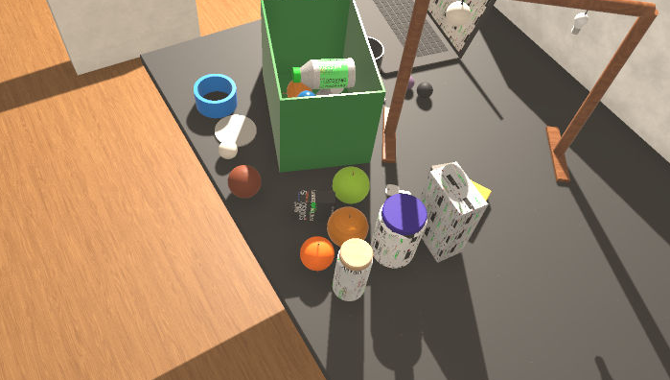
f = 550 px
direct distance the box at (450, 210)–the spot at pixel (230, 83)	59 cm
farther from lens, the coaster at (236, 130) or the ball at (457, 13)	the coaster
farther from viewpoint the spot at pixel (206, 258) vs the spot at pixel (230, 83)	the spot at pixel (206, 258)
